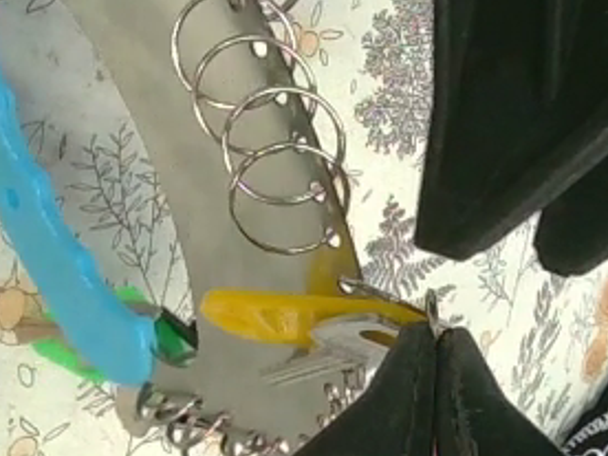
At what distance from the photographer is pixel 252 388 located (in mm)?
195

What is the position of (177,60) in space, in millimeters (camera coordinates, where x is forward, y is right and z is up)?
(170, -23, 32)

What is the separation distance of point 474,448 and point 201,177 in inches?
4.03

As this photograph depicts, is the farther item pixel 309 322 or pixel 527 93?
pixel 309 322

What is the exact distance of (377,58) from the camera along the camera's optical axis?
13.55 inches

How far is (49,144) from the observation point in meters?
0.271

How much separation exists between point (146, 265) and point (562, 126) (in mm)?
195

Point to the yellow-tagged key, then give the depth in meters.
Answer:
(278, 316), 0.173 meters

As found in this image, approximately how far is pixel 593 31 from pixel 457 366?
57mm

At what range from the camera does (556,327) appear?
0.481 m

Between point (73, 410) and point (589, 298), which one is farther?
point (589, 298)

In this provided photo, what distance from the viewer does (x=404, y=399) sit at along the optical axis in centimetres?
10.4

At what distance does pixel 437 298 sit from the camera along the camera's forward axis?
15.82 inches

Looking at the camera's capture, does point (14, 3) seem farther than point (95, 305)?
Yes

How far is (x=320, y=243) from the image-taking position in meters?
0.169

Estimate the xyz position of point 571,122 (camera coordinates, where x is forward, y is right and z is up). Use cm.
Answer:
(13.2, 4.2, 1.7)

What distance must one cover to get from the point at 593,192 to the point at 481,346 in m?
0.275

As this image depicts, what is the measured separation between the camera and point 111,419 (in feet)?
1.016
